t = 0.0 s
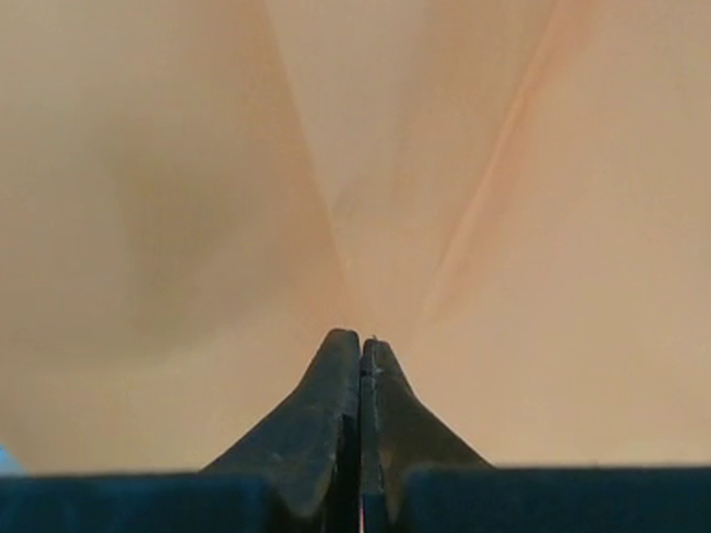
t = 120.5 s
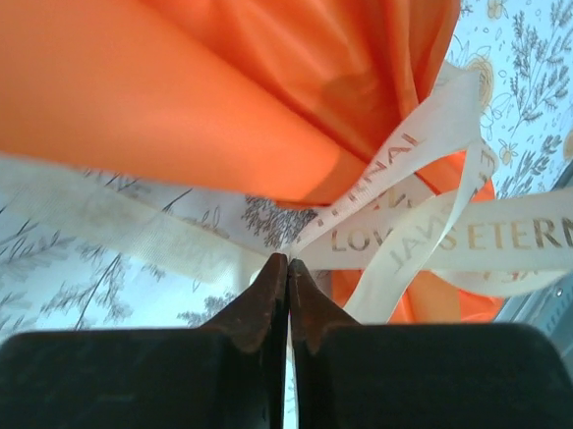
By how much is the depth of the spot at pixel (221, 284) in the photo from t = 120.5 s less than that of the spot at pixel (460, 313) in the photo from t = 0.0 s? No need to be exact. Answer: 9 centimeters
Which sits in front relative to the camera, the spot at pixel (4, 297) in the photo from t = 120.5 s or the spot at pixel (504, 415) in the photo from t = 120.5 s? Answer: the spot at pixel (504, 415) in the photo from t = 120.5 s
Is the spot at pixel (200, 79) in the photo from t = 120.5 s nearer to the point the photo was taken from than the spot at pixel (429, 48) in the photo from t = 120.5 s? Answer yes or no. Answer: yes
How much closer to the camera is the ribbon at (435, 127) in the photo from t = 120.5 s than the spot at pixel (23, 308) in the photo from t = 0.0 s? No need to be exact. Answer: 13 centimeters
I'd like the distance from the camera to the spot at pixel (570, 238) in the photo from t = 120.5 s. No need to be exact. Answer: about 11 centimeters
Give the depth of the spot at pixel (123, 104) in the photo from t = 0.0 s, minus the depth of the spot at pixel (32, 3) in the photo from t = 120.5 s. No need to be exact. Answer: 20 centimeters
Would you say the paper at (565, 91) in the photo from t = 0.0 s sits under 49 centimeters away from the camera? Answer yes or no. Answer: yes
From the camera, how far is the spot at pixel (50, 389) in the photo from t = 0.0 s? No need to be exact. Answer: about 27 centimeters
